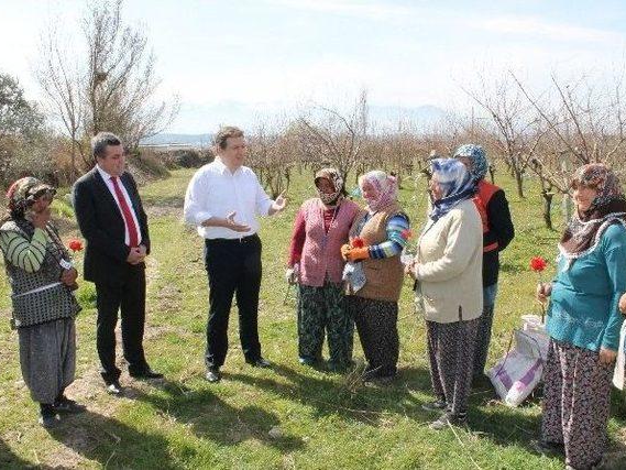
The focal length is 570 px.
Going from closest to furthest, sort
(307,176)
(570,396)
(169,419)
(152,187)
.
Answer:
1. (570,396)
2. (169,419)
3. (152,187)
4. (307,176)

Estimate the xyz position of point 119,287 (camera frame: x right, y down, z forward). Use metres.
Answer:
(-1.42, 0.39, 4.18)

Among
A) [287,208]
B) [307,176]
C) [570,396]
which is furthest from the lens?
[307,176]

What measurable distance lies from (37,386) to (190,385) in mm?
1131

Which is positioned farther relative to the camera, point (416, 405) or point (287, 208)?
point (287, 208)

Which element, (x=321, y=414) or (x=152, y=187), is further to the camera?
(x=152, y=187)

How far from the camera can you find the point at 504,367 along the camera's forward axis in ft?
13.5

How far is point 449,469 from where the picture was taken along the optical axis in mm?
3218

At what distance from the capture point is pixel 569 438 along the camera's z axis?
3.06 meters

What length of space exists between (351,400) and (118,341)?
260 centimetres

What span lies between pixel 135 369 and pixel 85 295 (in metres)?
2.91

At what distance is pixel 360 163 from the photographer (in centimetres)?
2213

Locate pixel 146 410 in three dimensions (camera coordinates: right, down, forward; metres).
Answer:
(-1.18, 1.24, 4.04)

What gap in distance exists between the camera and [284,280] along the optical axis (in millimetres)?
8203

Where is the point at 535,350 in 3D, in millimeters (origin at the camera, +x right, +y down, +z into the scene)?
(1517, 788, 3835)

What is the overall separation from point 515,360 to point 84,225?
319 centimetres

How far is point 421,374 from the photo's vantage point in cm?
460

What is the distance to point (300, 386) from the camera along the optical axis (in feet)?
14.5

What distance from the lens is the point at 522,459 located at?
10.7ft

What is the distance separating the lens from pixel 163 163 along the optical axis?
3500 centimetres

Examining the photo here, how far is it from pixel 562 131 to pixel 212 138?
34.6 feet

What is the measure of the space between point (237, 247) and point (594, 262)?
251 cm

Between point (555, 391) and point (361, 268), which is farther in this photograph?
point (361, 268)
